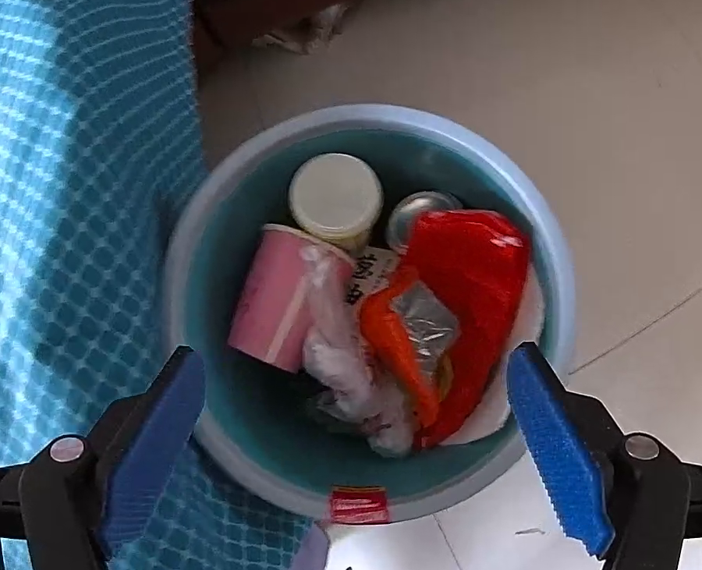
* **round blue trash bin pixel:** x=551, y=265
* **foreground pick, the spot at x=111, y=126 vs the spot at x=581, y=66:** The spot at x=111, y=126.
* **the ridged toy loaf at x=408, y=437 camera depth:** No ridged toy loaf in view.
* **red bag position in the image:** x=473, y=265
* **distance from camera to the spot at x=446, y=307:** 27 cm.
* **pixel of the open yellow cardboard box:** Not in frame.
